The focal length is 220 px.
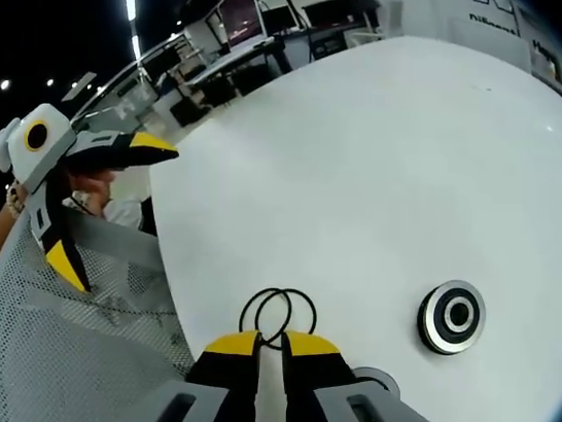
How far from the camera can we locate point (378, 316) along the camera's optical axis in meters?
0.113

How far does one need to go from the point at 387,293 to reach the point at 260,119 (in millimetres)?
329

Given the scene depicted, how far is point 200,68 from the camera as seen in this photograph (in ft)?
2.182

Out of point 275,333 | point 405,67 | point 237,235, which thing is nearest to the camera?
point 275,333

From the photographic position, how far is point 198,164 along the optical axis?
0.332m

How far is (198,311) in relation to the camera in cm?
15.8

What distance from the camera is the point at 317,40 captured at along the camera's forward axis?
5.008ft

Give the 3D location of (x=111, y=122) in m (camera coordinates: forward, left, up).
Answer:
(3.696, 3.961, 2.178)

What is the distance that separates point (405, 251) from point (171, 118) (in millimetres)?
4015

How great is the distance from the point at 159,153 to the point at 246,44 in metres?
0.630

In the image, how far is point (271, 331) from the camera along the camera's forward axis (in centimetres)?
13.0

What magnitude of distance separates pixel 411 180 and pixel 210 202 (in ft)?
0.704

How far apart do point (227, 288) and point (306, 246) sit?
71 millimetres

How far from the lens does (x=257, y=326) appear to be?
13.5 cm

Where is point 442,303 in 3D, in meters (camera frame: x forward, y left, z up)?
(0.086, -0.088, -0.048)

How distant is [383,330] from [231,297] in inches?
4.48

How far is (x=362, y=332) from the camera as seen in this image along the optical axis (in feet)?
0.361

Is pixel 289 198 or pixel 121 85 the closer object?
pixel 289 198

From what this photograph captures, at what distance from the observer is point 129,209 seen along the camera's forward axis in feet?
2.311

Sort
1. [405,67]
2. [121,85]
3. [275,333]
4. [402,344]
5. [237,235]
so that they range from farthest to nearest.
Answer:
[121,85]
[405,67]
[237,235]
[275,333]
[402,344]

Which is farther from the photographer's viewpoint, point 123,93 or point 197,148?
point 123,93

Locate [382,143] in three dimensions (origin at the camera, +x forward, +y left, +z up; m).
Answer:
(0.209, -0.109, 0.074)

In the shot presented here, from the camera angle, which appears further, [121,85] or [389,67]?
[121,85]
